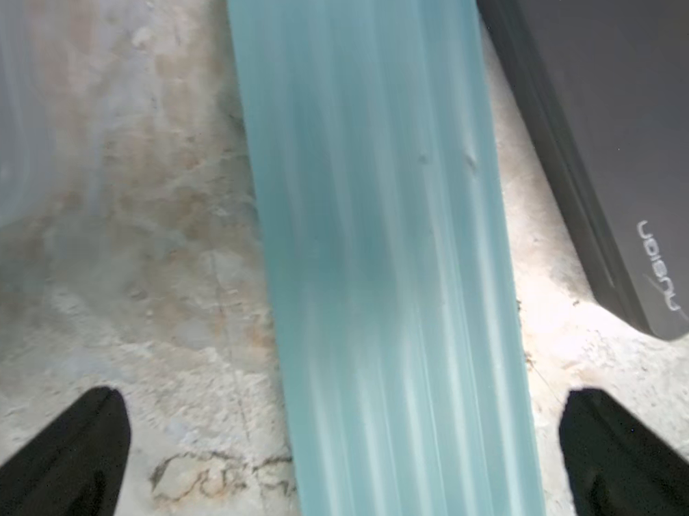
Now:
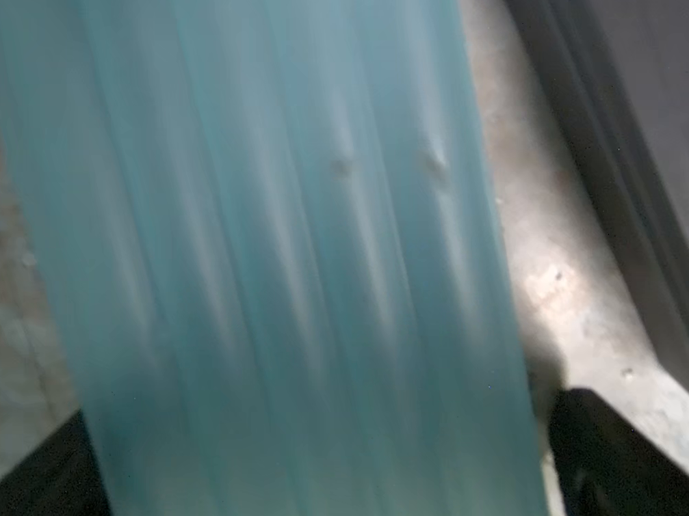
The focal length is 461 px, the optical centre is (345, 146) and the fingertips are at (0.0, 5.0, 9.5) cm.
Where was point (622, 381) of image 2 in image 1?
[574, 309]
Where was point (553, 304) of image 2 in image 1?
[533, 257]
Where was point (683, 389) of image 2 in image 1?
[607, 309]
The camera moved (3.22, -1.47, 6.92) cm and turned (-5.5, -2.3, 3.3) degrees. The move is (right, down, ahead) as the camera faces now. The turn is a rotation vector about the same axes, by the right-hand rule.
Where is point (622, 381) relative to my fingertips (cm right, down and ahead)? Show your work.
Match in image 1: (574, 309)
Lens distortion: small
Without the rotation = (574, 309) rotated by (5.5, 2.3, -3.3) degrees = (599, 250)
Shift in y = 250 - 381 = -131 px
Pixels from centre = 250 - 146 = 104 px
Depth = (focal length × move down - pixels from centre × move ahead) / shift = (461 × (-1.47) - 104 × 6.92) / (-131) = (-677.67 - 719.68) / (-131) = -1397.35 / (-131) = 10.7 cm
Right of the camera ≈ 6.4 cm
Down from the camera ≈ 5.1 cm
From the fingertips = (right, down, depth) - fingertips = (6.4, 5.1, 10.7) - (0.0, 5.0, 9.5) = (6.4, 0.1, 1.2) cm
Is that point where the fingertips would close? no
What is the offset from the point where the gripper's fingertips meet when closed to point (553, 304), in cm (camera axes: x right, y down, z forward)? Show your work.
Match in image 1: (533, 257)
Lens distortion: small
Without the rotation = (533, 257) rotated by (5.5, 2.3, -3.3) degrees = (556, 201)
Shift in y = 201 - 304 = -103 px
Pixels from centre = 201 - 146 = 55 px
Depth = (focal length × move down - pixels from centre × move ahead) / shift = (461 × (-1.47) - 55 × 6.92) / (-103) = (-677.67 - 380.6) / (-103) = -1058.27 / (-103) = 10.3 cm
Right of the camera ≈ 4.7 cm
Down from the camera ≈ 3.3 cm
From the fingertips = (right, down, depth) - fingertips = (4.7, 3.3, 10.3) - (0.0, 5.0, 9.5) = (4.7, -1.7, 0.8) cm
Is that point where the fingertips would close? maybe
